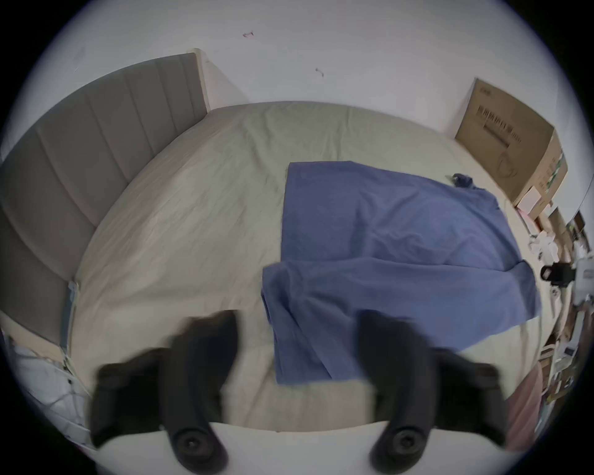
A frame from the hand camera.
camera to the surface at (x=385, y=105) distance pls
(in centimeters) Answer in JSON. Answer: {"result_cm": 66.4}
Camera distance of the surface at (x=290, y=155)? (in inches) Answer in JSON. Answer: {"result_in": 13.9}
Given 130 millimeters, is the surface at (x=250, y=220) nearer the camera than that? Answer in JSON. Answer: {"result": false}
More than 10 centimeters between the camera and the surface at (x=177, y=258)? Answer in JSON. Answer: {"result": true}
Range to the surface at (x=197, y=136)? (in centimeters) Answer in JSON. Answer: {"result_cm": 45.8}
